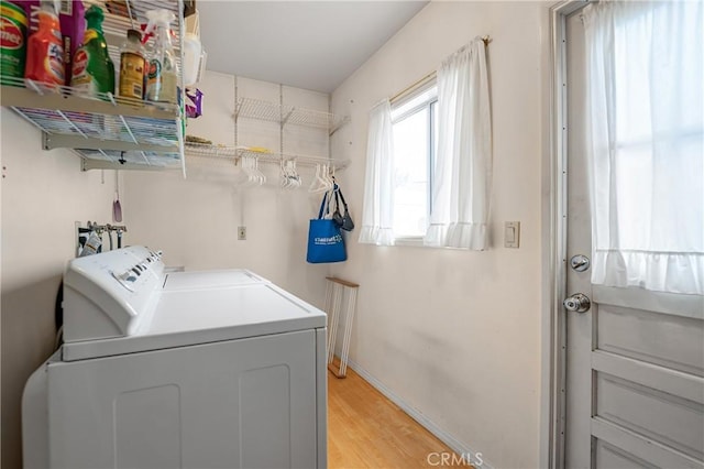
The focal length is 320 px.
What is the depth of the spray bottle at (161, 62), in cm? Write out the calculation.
Edge pixels: (162, 9), (161, 102)
True size ≈ 22.8 cm
Apparent size = √((162 − 161)² + (102 − 9)²) = 93 px
Distance = focal length × true size / apparent size = 320 × 22.8 / 93 = 78.5 cm
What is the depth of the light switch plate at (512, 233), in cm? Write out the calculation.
Edge pixels: (512, 221), (511, 248)
True size ≈ 12.6 cm
Apparent size = √((512 − 511)² + (248 − 221)²) = 27 px
Distance = focal length × true size / apparent size = 320 × 12.6 / 27 = 149.3 cm
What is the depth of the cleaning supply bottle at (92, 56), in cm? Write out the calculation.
Edge pixels: (92, 5), (92, 96)
True size ≈ 20.2 cm
Apparent size = 96 − 5 = 91 px
Distance = focal length × true size / apparent size = 320 × 20.2 / 91 = 71.0 cm
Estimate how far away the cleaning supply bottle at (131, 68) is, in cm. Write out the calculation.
Edge pixels: (134, 28), (131, 98)
True size ≈ 16.4 cm
Apparent size = √((134 − 131)² + (98 − 28)²) = 70 px
Distance = focal length × true size / apparent size = 320 × 16.4 / 70 = 75.0 cm
